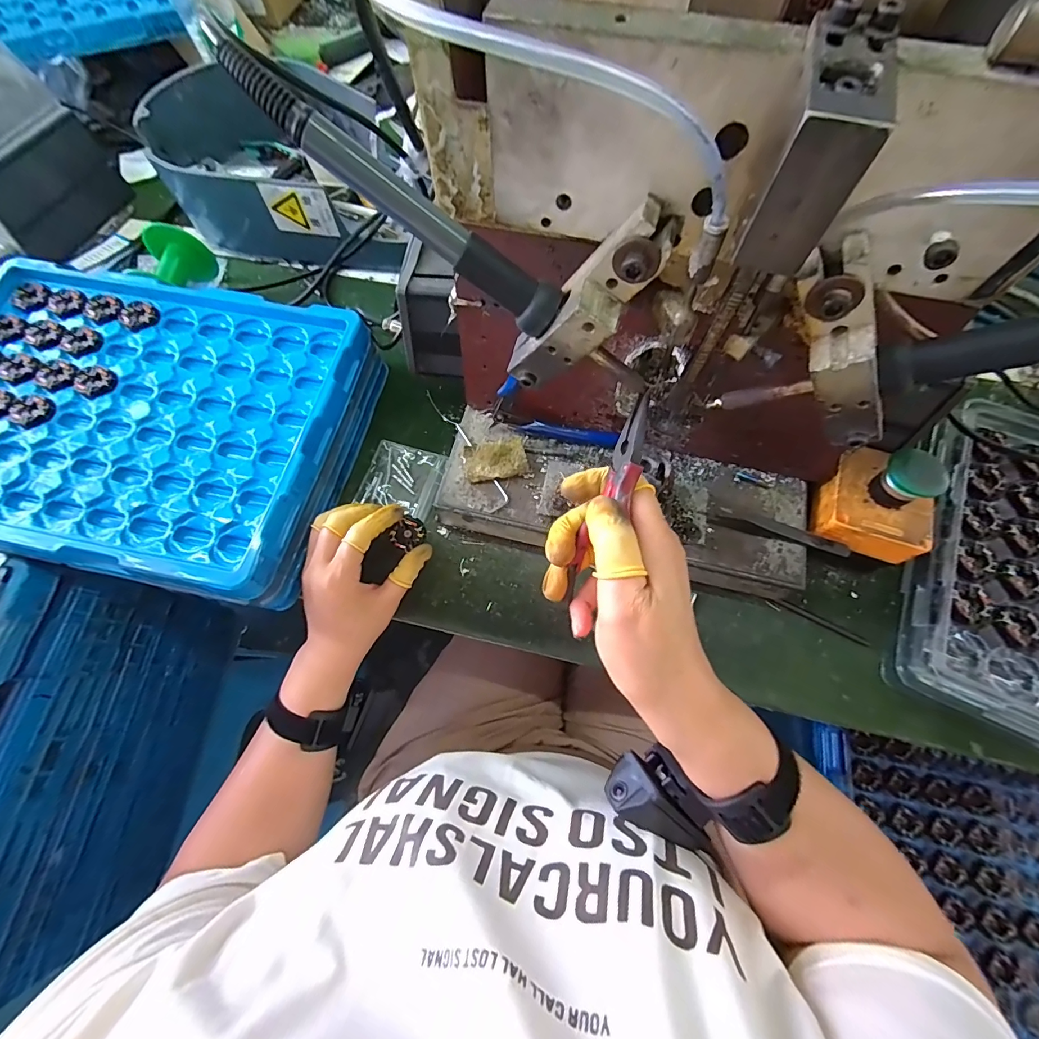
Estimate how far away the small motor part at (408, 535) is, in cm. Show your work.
Endpoints: (395, 546), (421, 520)
True size: about 3.1 cm
Apparent size = sqrt((421 - 395)^2 + (546 - 520)^2) = 37 px
Focal length: about 440 px
Depth = focal length * true size / apparent size = 440 * 3.1 / 37 = 36.9 cm
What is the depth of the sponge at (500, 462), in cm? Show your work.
Endpoints: (463, 465), (526, 455)
True size: about 5.4 cm
Apparent size = sqrt((526 - 463)^2 + (465 - 455)^2) = 64 px
Depth = focal length * true size / apparent size = 440 * 5.4 / 64 = 37.1 cm
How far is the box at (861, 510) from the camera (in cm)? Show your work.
Endpoints: (815, 494), (944, 493)
True size: about 9.9 cm
Apparent size = sqrt((944 - 815)^2 + (494 - 493)^2) = 129 px
Depth = focal length * true size / apparent size = 440 * 9.9 / 129 = 33.8 cm
